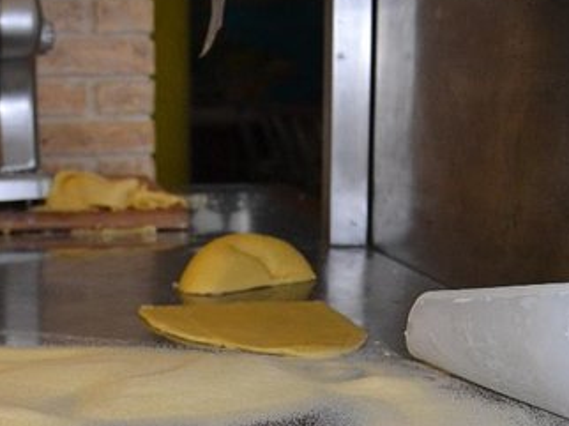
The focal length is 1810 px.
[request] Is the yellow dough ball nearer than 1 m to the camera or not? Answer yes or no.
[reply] No
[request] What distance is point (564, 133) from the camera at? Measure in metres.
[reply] 1.47
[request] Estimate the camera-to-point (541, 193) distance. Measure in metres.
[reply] 1.52
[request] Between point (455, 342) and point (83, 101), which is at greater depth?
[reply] point (83, 101)
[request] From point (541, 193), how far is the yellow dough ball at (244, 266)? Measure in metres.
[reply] 0.31
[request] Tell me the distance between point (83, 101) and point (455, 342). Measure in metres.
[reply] 1.32
